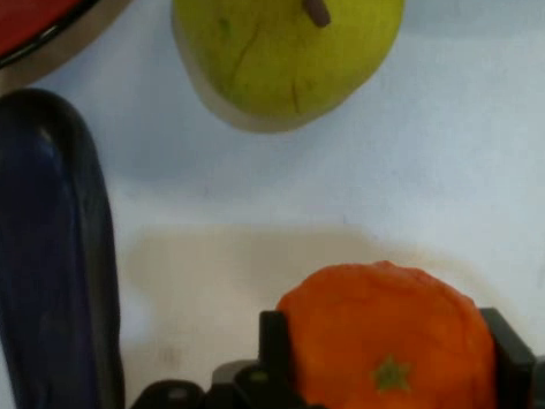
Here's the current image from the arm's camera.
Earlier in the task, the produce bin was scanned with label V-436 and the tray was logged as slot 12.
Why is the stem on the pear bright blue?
It isn't blue; the stem is brown
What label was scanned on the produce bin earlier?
The produce bin's label was V-436.
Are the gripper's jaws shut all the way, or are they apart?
Apart, with an orange fruit between them
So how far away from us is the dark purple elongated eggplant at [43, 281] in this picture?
The photo places the dark purple elongated eggplant at [43, 281] at a depth of 23.9cm.
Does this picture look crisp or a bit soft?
A bit soft and grainy
